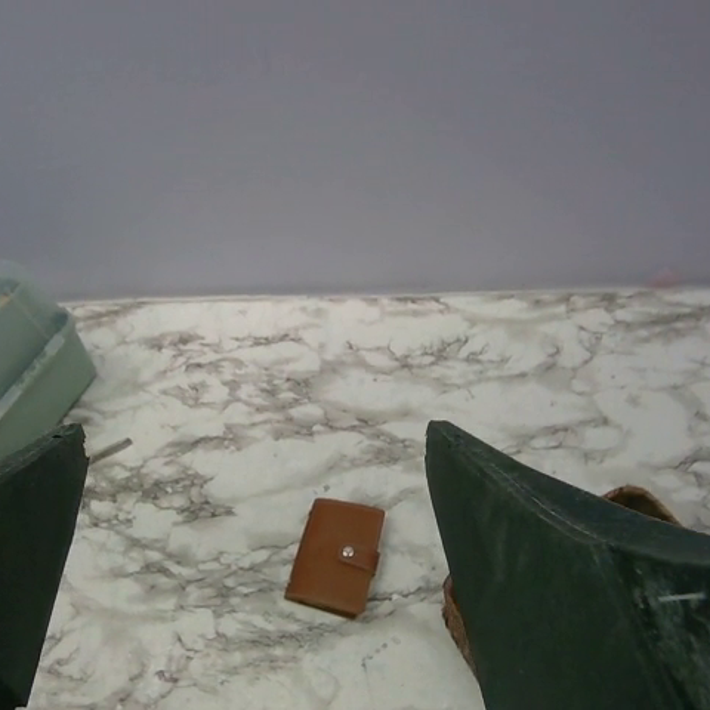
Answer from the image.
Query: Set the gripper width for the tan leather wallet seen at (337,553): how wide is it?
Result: 8 cm
